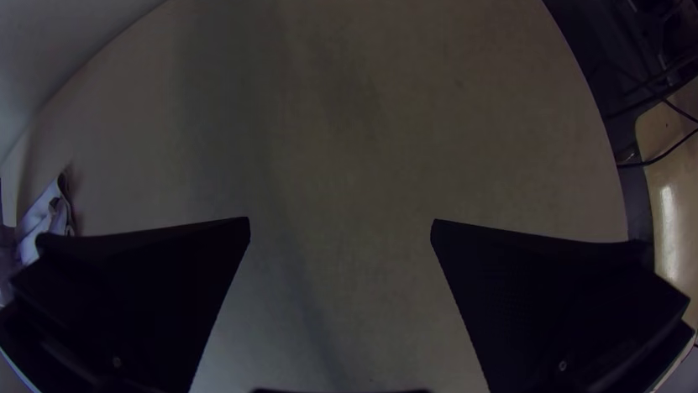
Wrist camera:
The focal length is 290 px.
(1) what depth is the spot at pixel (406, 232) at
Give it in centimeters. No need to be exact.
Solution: 22 cm
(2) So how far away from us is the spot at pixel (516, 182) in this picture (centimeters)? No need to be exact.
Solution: 21 cm
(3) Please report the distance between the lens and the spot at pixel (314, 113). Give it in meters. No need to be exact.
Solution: 0.23 m
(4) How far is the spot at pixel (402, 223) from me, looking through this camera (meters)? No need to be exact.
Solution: 0.22 m
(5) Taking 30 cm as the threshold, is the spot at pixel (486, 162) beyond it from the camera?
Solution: nope
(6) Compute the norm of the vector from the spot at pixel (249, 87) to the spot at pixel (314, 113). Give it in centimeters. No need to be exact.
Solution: 7 cm
